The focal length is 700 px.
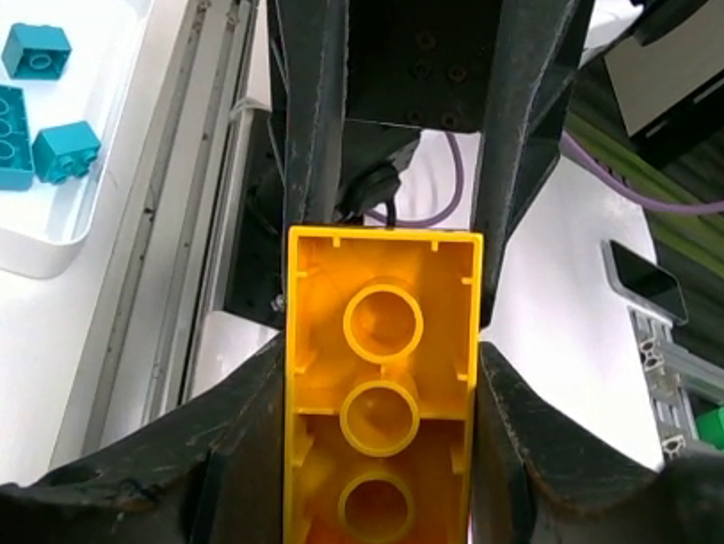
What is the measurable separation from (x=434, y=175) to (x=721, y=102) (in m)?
3.039

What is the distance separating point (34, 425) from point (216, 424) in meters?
0.328

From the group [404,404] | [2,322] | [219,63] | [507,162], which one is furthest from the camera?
[219,63]

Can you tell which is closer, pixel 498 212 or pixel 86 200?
pixel 498 212

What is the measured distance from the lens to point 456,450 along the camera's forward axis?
0.118 m

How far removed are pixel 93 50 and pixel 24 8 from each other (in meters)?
0.051

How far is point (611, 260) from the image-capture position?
83.2cm

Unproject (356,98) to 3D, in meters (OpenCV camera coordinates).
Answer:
(-0.001, -0.048, 0.194)

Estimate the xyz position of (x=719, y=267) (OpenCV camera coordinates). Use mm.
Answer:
(1811, -23, 3401)

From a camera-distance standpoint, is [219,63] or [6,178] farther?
[219,63]

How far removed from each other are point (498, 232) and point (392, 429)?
0.047 meters

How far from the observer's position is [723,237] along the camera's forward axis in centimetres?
362.9

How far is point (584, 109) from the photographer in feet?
10.686

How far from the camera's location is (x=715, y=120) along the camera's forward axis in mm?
3246

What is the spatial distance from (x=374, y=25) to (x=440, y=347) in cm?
9.7

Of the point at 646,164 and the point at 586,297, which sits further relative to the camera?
the point at 646,164

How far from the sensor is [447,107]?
0.624 feet

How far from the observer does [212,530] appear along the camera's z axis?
0.258 ft

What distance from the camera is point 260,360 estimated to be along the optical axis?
0.127m

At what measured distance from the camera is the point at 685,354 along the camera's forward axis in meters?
0.806

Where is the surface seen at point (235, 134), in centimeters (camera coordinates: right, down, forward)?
(-10.2, -11.3, 58.1)

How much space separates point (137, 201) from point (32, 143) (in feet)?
0.246

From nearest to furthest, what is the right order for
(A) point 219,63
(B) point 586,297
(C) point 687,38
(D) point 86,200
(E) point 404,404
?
(E) point 404,404 → (D) point 86,200 → (A) point 219,63 → (B) point 586,297 → (C) point 687,38
